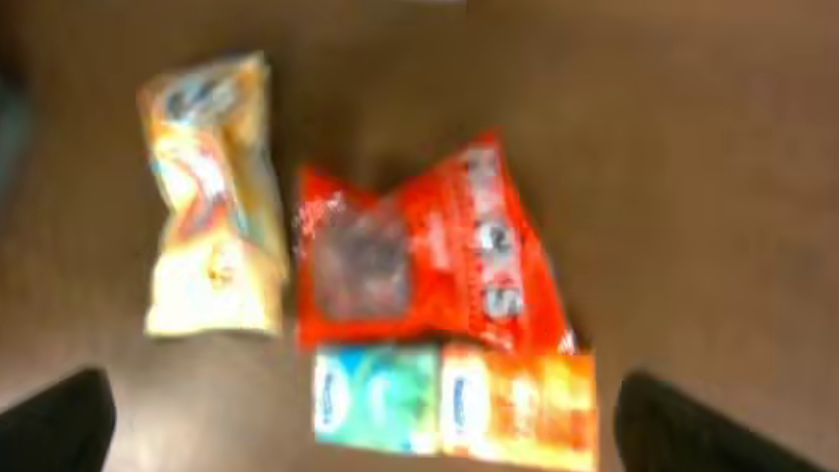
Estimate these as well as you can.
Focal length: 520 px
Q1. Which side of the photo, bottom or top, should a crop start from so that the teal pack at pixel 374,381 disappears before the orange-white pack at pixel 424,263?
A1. bottom

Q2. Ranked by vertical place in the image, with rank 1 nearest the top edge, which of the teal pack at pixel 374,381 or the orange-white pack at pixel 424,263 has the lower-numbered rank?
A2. the orange-white pack

